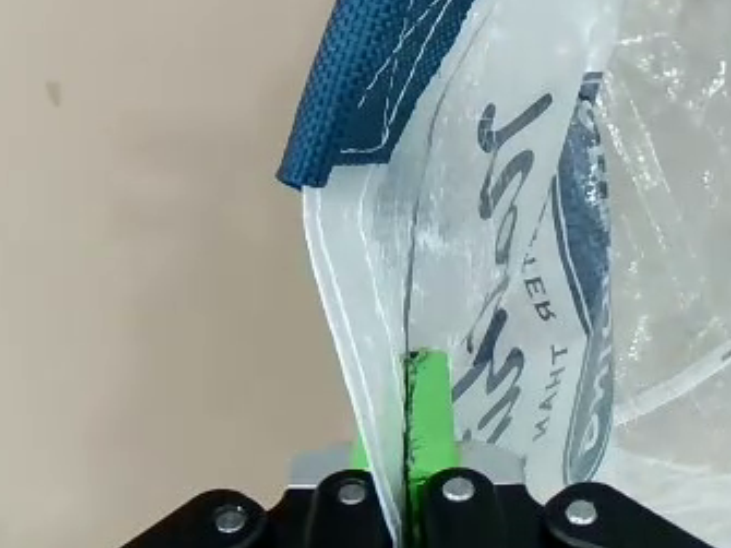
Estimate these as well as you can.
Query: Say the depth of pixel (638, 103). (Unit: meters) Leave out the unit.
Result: 0.342
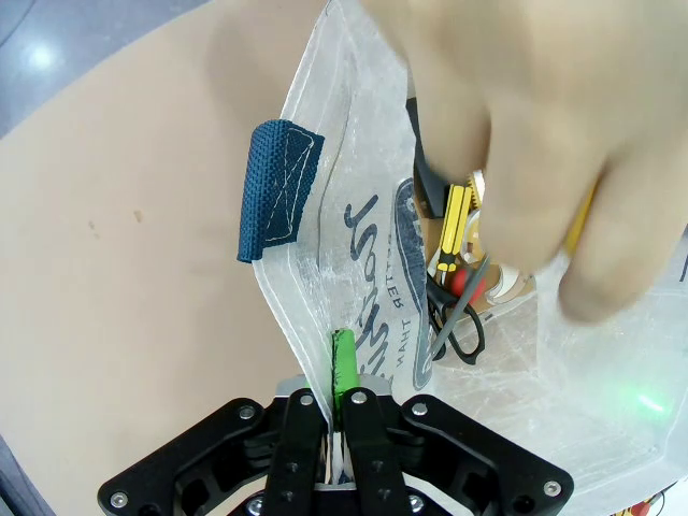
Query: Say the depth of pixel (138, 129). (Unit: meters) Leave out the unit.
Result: 0.345
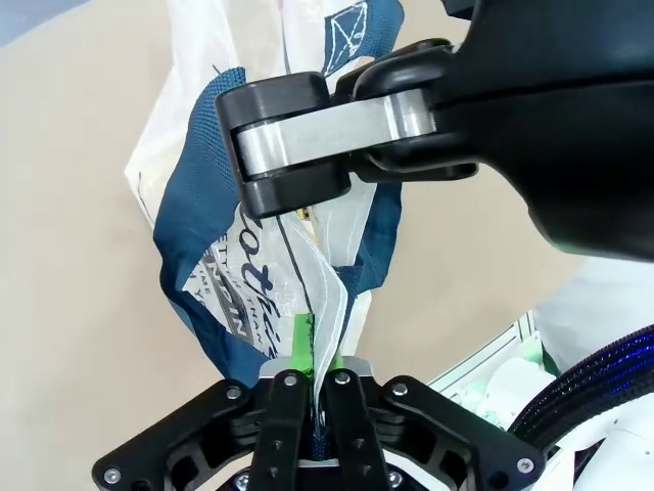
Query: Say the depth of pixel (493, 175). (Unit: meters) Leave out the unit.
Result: 0.464
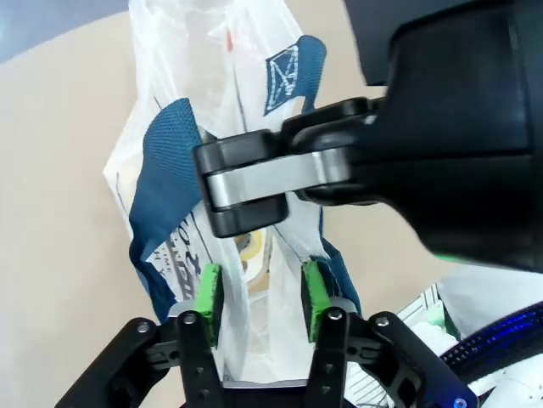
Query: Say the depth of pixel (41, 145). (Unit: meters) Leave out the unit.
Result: 0.312
